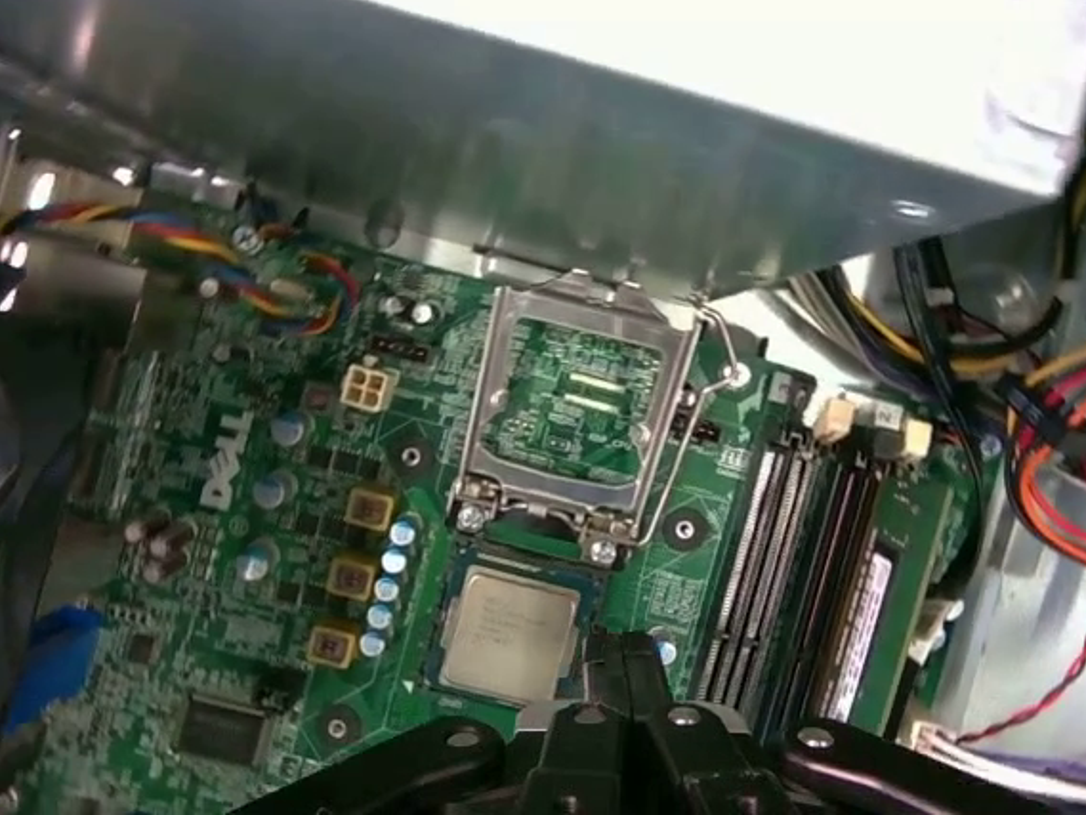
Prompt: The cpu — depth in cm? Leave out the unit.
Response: 19.8

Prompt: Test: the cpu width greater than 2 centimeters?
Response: yes

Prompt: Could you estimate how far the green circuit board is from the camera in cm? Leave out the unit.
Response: 20.0

